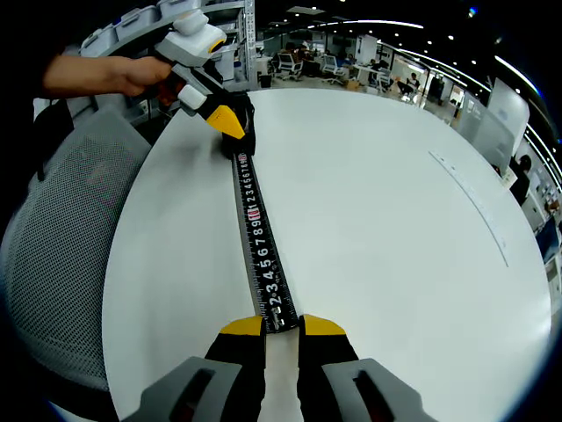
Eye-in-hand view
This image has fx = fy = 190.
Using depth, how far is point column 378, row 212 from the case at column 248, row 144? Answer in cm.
approx. 18.4cm
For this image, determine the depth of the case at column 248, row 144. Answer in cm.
approx. 22.9cm
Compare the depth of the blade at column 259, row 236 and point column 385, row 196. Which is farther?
point column 385, row 196
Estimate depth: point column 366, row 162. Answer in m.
approx. 0.245m
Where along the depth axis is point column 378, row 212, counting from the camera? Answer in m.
approx. 0.189m
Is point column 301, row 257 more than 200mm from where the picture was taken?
no
